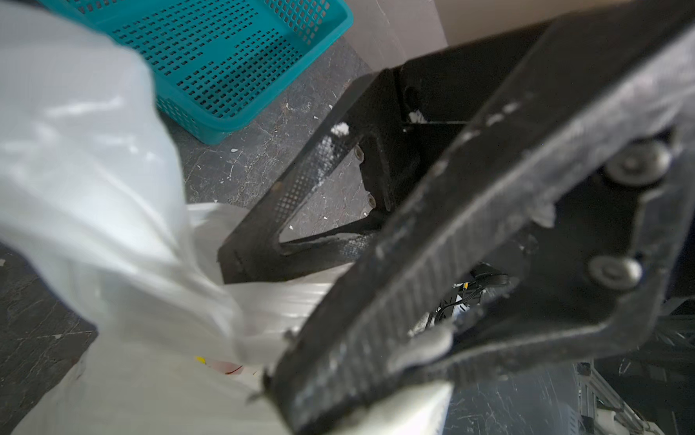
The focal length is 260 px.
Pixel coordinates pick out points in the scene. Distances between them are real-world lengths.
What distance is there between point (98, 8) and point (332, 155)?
47.5 cm

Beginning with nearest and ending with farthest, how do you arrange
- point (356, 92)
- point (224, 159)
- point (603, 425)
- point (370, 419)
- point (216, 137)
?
point (370, 419), point (356, 92), point (216, 137), point (224, 159), point (603, 425)

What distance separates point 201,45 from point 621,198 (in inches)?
20.52

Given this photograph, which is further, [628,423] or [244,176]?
[628,423]

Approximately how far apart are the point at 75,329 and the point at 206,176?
0.189 meters

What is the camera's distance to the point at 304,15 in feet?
1.565

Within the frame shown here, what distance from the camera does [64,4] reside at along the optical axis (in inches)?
9.22

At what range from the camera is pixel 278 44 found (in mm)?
484

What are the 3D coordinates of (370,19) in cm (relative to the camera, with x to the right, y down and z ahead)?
(5.6, -43.6, 60.5)

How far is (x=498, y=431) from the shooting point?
1.525 ft

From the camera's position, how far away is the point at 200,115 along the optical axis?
266mm

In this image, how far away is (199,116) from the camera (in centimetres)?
26.5

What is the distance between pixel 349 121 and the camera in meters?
0.079

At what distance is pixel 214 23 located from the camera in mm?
429

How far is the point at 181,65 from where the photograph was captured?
1.246 feet

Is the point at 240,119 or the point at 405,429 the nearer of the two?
the point at 405,429

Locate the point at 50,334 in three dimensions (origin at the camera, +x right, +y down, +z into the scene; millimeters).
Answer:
(-264, 97, 246)

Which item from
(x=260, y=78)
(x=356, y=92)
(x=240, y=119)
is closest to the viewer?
(x=356, y=92)

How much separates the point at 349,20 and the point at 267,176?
292 mm

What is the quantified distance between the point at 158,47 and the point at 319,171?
442 mm

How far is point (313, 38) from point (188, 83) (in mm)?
248

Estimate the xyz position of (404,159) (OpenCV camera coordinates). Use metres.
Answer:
(0.021, -0.020, 0.094)

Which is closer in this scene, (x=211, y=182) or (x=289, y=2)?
(x=211, y=182)
